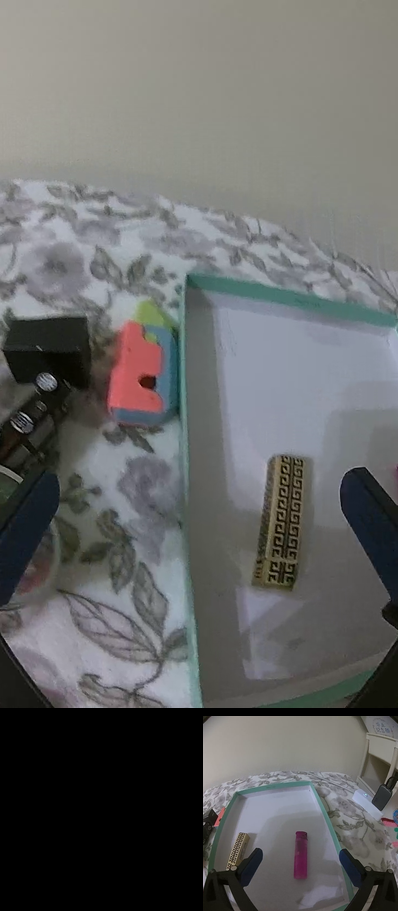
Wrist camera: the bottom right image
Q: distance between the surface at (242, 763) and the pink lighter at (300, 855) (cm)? 50 cm
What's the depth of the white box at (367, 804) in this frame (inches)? 9 in
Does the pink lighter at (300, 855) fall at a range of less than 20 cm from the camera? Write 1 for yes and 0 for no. 1
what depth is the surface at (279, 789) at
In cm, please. 26 cm
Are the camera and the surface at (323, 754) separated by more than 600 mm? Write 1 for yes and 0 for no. 0
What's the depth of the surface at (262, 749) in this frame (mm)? 330 mm
